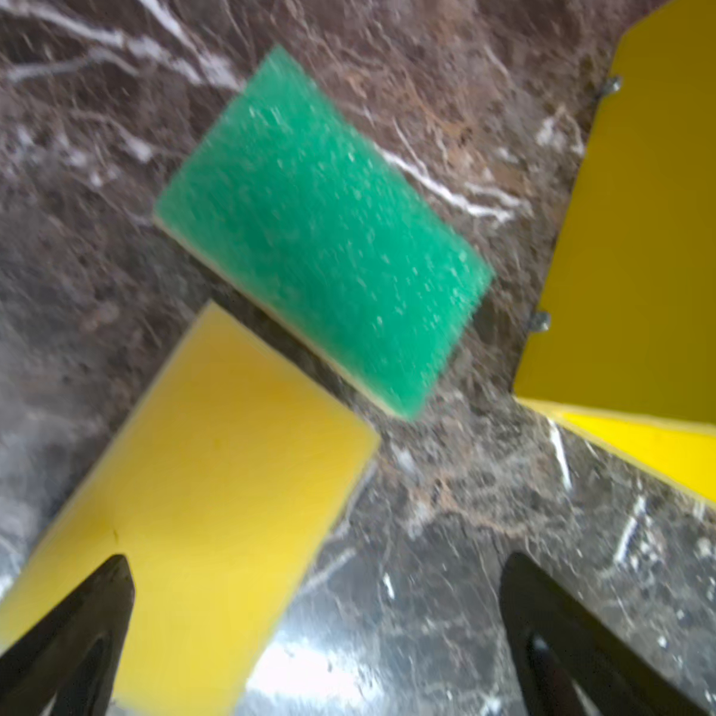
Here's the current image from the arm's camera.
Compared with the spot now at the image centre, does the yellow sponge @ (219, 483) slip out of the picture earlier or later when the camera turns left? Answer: later
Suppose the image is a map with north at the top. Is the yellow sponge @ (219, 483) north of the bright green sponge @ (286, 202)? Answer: no
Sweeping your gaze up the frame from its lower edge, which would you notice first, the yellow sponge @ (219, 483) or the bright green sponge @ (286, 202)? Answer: the yellow sponge
